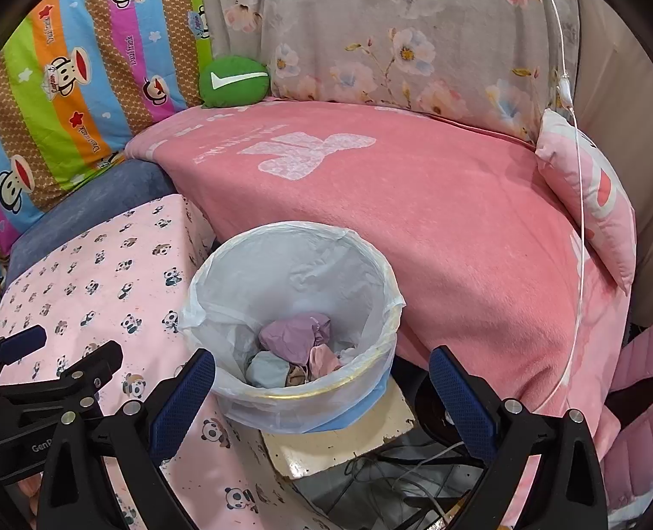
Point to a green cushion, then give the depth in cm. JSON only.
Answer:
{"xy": [233, 81], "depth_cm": 97.7}

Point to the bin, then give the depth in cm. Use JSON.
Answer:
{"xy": [294, 311], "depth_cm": 45.7}

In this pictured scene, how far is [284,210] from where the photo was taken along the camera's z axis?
1.328 feet

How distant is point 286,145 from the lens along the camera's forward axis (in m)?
0.542

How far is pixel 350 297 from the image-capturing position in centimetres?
40.2

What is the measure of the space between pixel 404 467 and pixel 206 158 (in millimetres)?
1097

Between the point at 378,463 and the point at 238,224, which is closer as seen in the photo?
the point at 238,224

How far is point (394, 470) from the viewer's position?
0.684 metres

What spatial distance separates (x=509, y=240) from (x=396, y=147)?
0.322m

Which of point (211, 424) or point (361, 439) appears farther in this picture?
point (361, 439)

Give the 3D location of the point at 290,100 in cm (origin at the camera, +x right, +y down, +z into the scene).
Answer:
(-16.6, -78.8, 108.5)

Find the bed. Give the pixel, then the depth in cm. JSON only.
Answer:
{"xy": [449, 231], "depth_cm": 32.0}

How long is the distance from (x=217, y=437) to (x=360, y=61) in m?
1.084

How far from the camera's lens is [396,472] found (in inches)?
26.74

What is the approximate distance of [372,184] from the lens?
40.6cm

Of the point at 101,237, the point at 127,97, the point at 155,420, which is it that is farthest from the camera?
the point at 127,97

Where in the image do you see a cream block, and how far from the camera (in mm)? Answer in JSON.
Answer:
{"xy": [341, 436], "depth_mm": 381}

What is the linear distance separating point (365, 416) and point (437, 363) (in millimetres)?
378

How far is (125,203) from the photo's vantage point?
2.130ft

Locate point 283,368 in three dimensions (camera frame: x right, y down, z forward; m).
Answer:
(-0.065, 0.155, 0.376)

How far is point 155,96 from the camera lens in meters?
0.813
